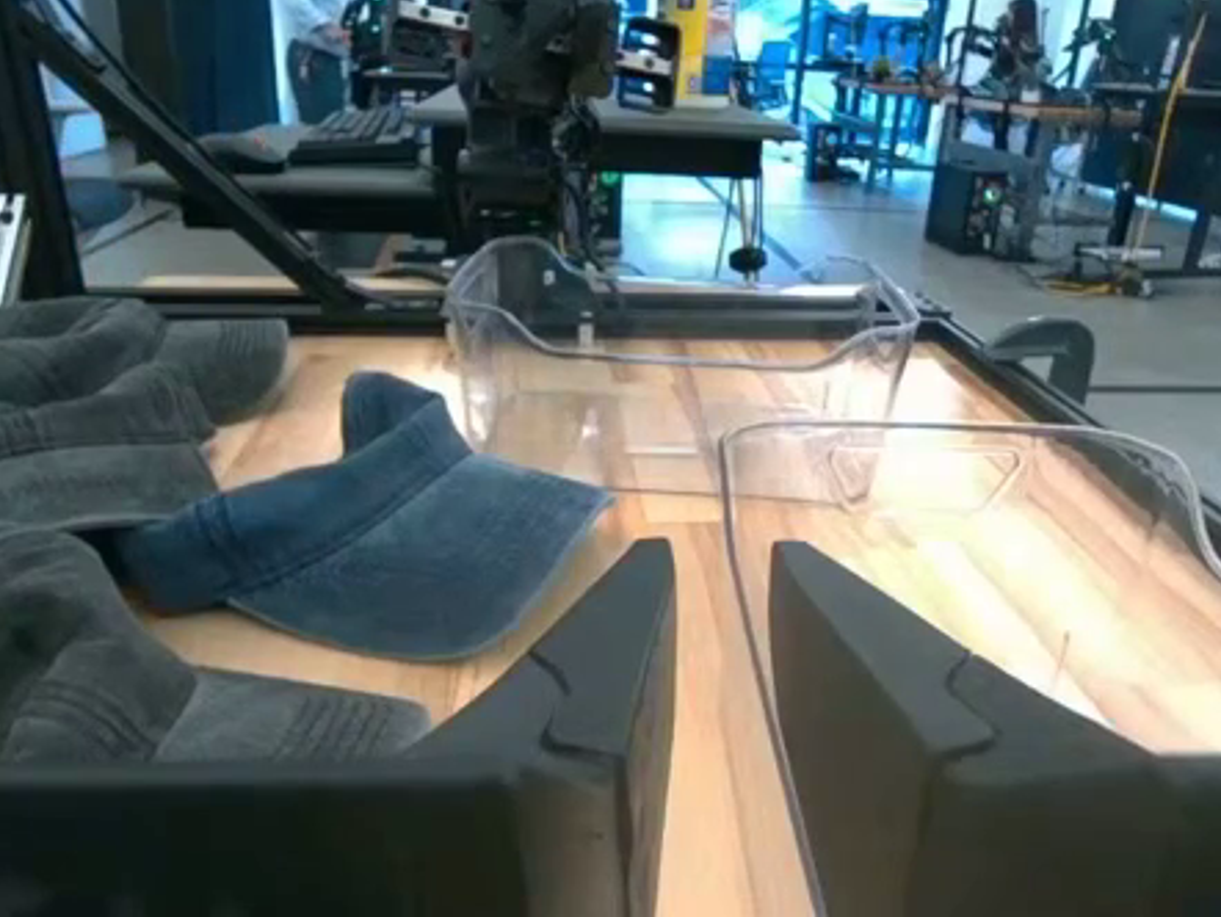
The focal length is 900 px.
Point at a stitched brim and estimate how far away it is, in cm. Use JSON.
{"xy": [435, 584], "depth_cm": 37.9}
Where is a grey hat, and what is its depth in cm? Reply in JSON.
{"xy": [48, 349], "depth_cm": 51.2}
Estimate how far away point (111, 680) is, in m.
0.26
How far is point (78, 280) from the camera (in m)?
0.70
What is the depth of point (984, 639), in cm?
39.5
